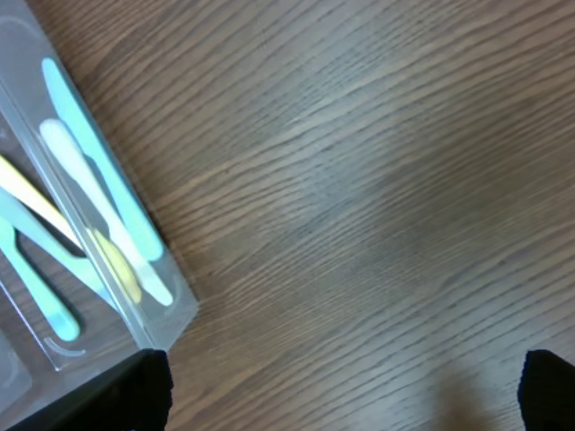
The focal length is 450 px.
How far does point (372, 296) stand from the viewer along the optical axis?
0.360 metres

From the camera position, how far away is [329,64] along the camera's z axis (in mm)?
329

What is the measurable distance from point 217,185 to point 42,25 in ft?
0.608

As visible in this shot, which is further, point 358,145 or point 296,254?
point 296,254

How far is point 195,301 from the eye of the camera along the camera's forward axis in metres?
0.394

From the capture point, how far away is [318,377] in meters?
0.386

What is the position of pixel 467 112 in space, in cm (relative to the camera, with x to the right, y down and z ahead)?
(13.2, -7.5, 31.4)

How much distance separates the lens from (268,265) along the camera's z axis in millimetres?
374

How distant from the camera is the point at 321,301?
370 mm

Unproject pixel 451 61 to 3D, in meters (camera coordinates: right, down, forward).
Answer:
(0.118, -0.111, 0.309)

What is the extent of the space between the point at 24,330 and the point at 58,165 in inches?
6.63

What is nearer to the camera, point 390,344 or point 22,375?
point 390,344

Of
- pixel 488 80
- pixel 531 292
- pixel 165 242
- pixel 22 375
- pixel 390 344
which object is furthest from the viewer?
pixel 22 375

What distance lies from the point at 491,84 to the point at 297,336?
9.87 inches

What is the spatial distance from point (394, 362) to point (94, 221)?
274mm

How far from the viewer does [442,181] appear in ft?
1.076

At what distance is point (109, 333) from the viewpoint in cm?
41.6

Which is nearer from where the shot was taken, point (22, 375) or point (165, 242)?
point (165, 242)

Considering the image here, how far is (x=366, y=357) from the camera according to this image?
14.64 inches

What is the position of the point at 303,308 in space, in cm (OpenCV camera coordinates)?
(1.4, 7.8, 37.5)

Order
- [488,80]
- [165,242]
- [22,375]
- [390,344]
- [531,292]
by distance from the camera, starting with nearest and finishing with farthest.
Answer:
[488,80], [531,292], [390,344], [165,242], [22,375]

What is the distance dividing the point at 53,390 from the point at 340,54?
1.269ft

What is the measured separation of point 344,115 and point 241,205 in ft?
0.359
